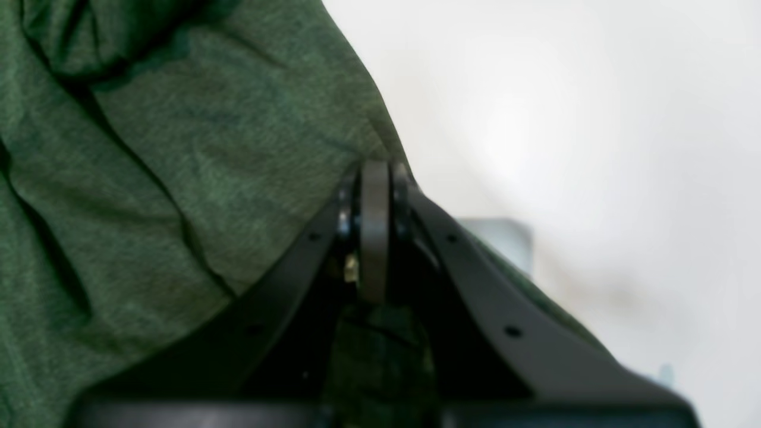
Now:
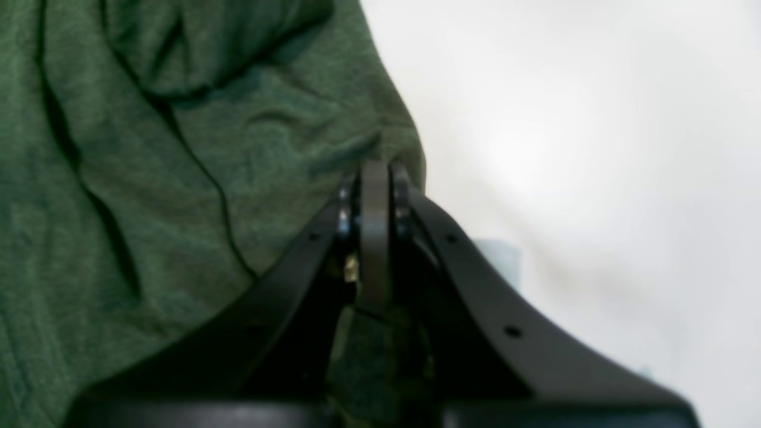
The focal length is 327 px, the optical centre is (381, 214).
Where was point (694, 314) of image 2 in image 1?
[708, 267]
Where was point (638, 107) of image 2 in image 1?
[628, 42]
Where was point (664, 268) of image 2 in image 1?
[671, 220]
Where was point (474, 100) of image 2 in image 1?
[443, 53]
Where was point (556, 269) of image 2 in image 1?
[552, 233]
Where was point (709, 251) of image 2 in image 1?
[719, 195]
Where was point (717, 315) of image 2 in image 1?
[733, 266]
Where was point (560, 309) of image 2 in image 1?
[561, 277]
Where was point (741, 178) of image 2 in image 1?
[748, 110]
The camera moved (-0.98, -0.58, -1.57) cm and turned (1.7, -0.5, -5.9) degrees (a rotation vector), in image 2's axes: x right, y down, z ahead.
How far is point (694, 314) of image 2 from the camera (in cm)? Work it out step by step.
In image 1: (708, 267)
Lens distortion: small
Without the rotation = (708, 267) rotated by (-1.7, 0.5, 5.9) degrees = (708, 312)
Shift in x = 708 - 694 = 14 px
Pixels from centre = 708 - 381 = 327 px
Depth = (focal length * move right - pixels from centre * move ahead) / shift = (327 * (-0.98) - 327 * (-1.57)) / 14 = (-320.46 - (-513.39)) / 14 = 192.93 / 14 = 13.8 cm
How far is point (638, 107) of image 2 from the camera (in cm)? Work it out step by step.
In image 1: (628, 42)
Lens distortion: small
Without the rotation = (628, 42) rotated by (-1.7, 0.5, 5.9) degrees = (645, 79)
Shift in y = 79 - 107 = -28 px
Pixels from centre = 79 - 214 = -135 px
Depth = (focal length * move down - pixels from centre * move ahead) / shift = (327 * (-0.58) - (-135) * (-1.57)) / (-28) = (-189.66 - 211.95) / (-28) = -401.61 / (-28) = 14.3 cm
